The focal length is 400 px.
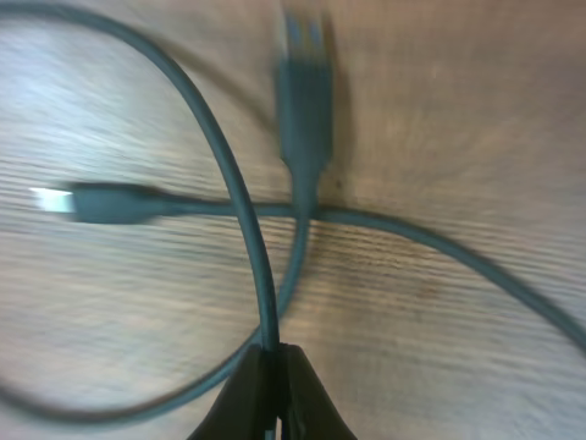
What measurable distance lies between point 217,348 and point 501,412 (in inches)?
3.13

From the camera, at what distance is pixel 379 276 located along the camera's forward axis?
10.6 cm

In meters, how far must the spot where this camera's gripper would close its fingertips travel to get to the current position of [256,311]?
0.020

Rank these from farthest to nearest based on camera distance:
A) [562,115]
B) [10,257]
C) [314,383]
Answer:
[10,257] → [562,115] → [314,383]

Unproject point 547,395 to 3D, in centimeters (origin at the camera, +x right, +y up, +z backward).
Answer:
(6.7, -4.6, -10.6)

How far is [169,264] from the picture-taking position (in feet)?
0.369

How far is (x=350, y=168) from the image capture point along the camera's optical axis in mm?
103

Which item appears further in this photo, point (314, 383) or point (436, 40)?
point (436, 40)

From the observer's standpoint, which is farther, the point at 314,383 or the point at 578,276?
the point at 578,276

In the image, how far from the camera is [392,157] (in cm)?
10.2

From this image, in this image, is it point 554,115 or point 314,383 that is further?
point 554,115

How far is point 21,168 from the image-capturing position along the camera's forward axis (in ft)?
0.371

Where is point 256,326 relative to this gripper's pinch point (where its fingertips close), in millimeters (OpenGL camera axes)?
(-6, 4, -17)

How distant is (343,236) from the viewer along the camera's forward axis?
0.347ft

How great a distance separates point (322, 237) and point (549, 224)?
0.056 m

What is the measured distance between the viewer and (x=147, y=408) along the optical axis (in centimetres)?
12.0

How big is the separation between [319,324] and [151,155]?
0.066 metres

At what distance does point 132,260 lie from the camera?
4.47 inches

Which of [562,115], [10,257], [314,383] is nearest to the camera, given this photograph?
[314,383]

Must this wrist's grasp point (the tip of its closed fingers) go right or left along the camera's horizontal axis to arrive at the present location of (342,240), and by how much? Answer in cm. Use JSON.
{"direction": "right", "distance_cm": 1.7}

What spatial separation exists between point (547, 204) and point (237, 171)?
7.8cm

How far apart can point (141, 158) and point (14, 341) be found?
0.244 ft

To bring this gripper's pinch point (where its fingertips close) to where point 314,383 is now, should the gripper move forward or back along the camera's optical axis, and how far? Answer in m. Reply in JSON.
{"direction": "back", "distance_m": 0.022}

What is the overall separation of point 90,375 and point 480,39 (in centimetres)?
14.4

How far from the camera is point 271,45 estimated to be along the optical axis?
10.1cm

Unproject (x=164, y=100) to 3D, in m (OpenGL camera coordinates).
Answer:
(-0.035, 0.032, -0.105)

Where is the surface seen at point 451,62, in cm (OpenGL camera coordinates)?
(3.8, 3.8, -9.7)
